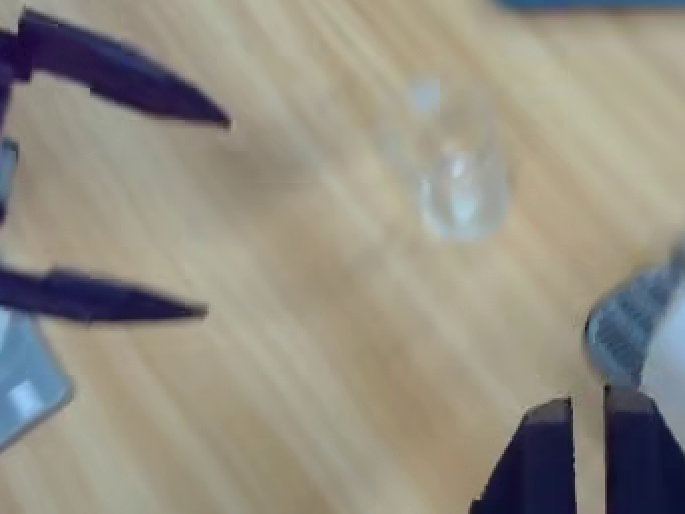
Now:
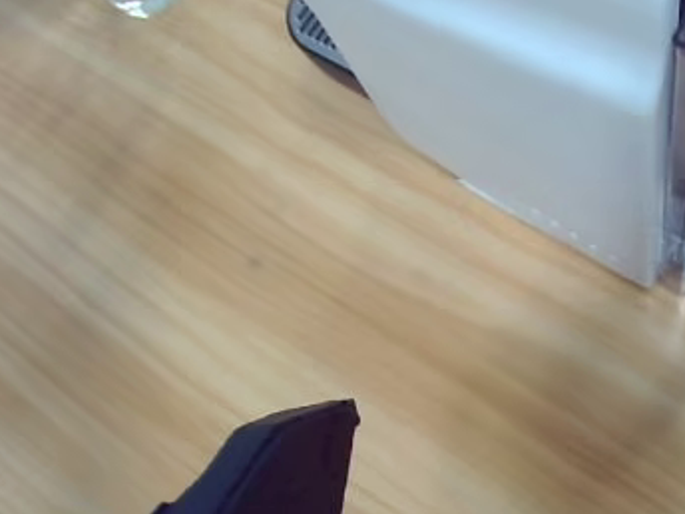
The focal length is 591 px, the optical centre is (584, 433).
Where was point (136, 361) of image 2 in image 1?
out of view
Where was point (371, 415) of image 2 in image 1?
out of view
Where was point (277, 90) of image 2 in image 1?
[547, 356]
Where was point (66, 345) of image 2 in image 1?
[298, 511]
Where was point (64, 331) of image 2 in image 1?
[299, 497]
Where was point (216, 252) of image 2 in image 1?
[456, 480]
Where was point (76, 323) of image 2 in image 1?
[313, 495]
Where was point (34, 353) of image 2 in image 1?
[265, 506]
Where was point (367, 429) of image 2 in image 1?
out of view
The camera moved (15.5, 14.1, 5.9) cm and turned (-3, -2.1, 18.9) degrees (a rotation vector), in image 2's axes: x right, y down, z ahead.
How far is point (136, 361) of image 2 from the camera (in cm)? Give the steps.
Same point in image 1: out of view, so can't triangulate
Depth by eye ~ 34.1 cm
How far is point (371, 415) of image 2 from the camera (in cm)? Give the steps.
Same point in image 1: out of view, so can't triangulate
Depth by eye ~ 32.2 cm
